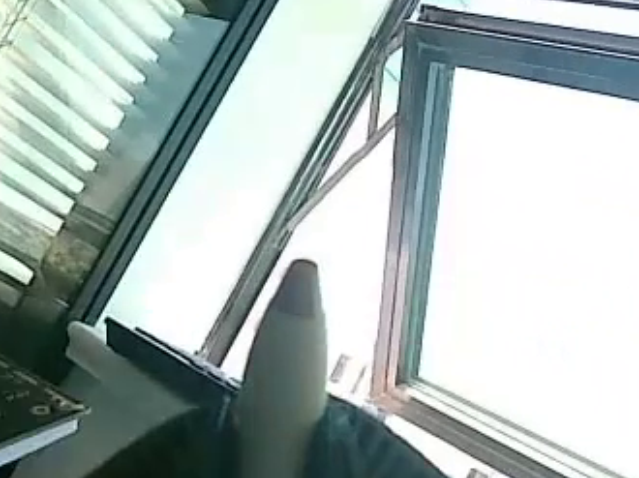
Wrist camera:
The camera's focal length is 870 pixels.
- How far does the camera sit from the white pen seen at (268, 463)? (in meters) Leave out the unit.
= 0.120
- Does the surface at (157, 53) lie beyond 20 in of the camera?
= yes
